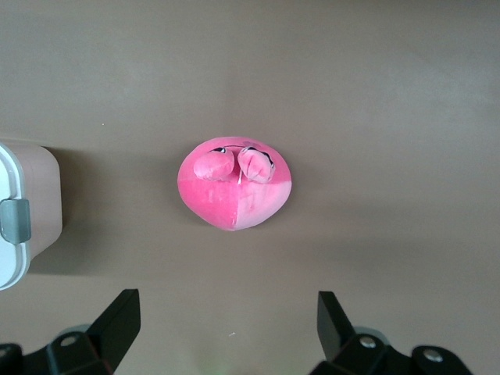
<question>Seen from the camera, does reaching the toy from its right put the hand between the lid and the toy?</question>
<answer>No.</answer>
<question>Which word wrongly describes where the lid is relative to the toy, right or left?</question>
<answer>Right.</answer>
